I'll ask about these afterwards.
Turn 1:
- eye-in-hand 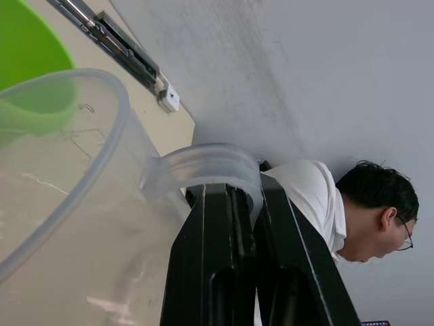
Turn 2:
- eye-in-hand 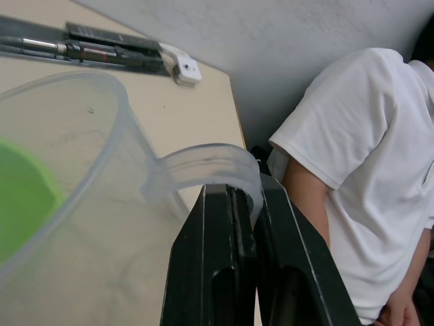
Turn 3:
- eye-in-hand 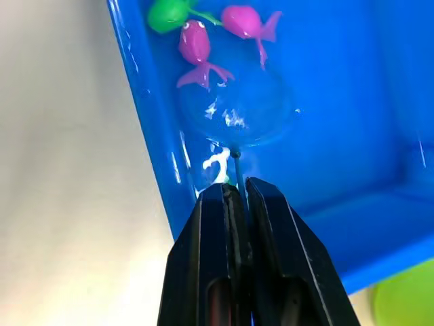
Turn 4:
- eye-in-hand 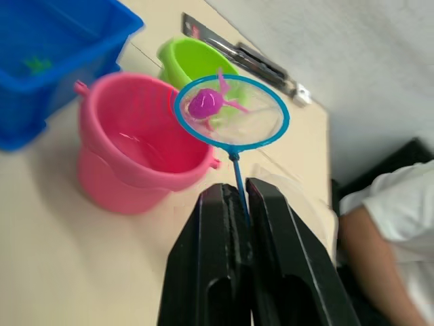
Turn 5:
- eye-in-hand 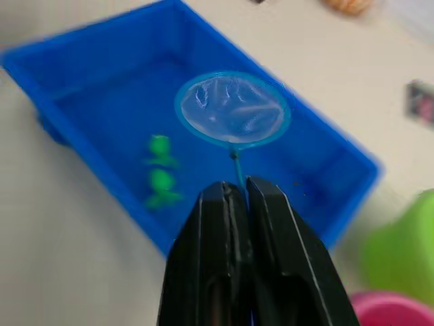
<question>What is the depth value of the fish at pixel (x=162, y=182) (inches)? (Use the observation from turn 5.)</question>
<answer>approx. 9.5 in</answer>
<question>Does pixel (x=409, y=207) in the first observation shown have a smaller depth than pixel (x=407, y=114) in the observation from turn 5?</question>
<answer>no</answer>
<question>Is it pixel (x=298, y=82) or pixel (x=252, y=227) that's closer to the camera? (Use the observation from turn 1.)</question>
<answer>pixel (x=252, y=227)</answer>
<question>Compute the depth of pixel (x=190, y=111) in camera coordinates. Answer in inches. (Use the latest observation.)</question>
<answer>approx. 7.2 in</answer>
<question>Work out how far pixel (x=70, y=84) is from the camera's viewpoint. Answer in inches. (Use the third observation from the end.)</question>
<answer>approx. 6.4 in</answer>
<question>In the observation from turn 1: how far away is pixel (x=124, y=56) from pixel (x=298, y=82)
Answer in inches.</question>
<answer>approx. 15.5 in</answer>
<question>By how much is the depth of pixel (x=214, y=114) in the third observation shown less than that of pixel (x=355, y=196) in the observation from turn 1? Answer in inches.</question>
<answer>25.1 in</answer>
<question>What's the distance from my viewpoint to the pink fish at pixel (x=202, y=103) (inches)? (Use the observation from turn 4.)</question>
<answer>approx. 7.1 in</answer>
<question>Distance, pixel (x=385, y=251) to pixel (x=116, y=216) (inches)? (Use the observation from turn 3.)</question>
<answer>approx. 6.1 in</answer>
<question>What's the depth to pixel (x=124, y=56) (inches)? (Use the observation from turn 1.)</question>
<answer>approx. 20.0 in</answer>
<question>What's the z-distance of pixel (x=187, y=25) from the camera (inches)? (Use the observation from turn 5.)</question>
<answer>approx. 11.8 in</answer>
